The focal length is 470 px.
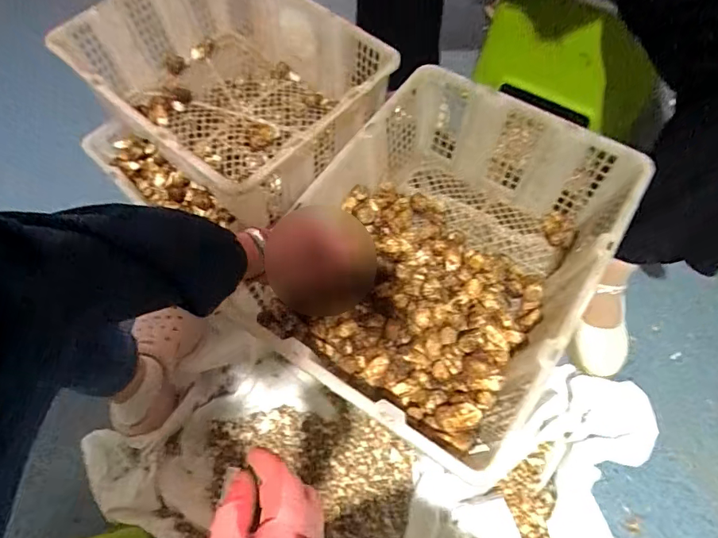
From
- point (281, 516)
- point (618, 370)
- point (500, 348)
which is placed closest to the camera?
point (281, 516)

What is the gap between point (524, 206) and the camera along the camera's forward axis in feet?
2.46

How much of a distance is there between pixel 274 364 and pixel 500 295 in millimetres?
379

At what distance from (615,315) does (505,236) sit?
0.24 meters

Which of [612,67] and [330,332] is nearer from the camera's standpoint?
[330,332]

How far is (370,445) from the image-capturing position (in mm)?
743

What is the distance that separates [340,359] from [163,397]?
14.57 inches

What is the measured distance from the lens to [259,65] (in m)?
0.97

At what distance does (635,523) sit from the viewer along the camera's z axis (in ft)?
2.28

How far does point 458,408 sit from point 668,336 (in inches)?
20.22

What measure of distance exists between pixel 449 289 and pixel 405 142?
25.5 centimetres

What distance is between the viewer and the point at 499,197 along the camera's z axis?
2.492 feet

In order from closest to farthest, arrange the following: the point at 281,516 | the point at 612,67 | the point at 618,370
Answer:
1. the point at 281,516
2. the point at 618,370
3. the point at 612,67

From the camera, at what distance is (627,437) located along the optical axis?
74.2cm

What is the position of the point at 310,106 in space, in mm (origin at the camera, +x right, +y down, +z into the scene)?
(-90, -300, 871)

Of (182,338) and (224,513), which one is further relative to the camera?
(182,338)

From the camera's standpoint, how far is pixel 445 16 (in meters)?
0.93

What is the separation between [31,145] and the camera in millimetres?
871

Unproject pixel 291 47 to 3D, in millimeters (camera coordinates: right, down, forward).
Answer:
(-132, -433, 919)

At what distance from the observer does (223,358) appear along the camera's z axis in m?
0.80

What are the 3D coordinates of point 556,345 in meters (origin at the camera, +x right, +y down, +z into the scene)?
(0.205, 0.079, 0.489)

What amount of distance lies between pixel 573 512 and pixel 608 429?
144mm

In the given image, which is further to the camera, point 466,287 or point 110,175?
point 110,175
